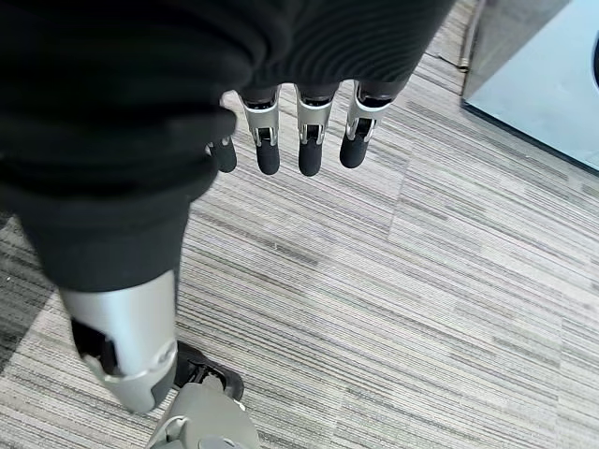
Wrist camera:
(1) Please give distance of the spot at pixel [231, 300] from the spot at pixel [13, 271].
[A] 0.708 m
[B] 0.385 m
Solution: [B] 0.385 m
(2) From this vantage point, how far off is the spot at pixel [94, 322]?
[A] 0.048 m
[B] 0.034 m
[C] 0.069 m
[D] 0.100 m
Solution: [C] 0.069 m
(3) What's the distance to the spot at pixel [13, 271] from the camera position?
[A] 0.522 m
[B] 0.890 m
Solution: [A] 0.522 m
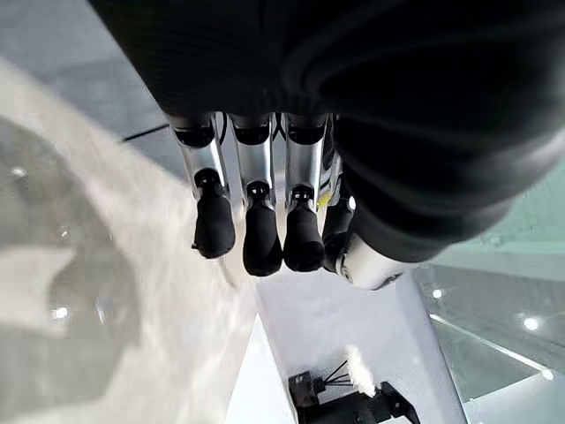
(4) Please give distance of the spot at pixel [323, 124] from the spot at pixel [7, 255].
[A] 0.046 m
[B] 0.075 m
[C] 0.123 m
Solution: [C] 0.123 m
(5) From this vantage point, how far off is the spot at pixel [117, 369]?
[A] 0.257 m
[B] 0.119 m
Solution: [B] 0.119 m
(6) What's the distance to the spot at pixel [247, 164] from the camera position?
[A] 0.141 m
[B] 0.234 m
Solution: [A] 0.141 m
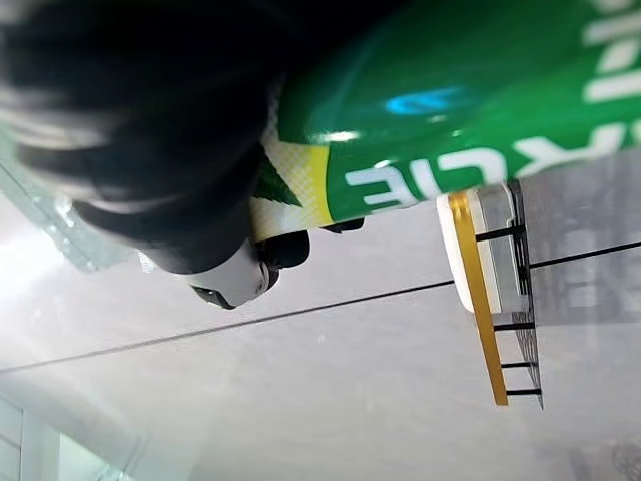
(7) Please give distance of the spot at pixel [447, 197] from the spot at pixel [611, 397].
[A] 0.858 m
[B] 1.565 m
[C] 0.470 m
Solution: [C] 0.470 m
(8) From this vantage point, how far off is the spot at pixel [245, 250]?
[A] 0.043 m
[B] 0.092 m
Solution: [B] 0.092 m
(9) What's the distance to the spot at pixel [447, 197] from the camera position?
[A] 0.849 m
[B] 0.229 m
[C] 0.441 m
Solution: [B] 0.229 m
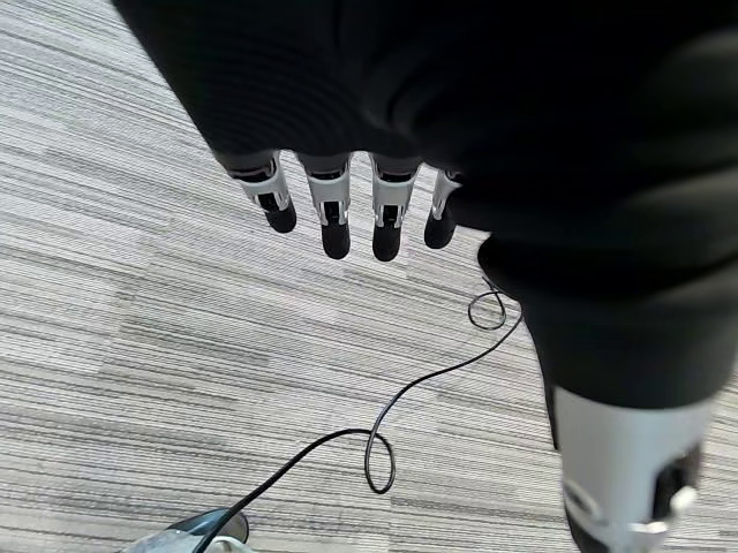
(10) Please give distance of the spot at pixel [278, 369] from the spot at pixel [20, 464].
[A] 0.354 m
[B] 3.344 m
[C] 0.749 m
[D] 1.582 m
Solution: [A] 0.354 m
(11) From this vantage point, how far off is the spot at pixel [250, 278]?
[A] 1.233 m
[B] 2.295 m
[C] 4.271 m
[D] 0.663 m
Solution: [D] 0.663 m
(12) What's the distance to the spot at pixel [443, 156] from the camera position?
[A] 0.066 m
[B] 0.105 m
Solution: [A] 0.066 m
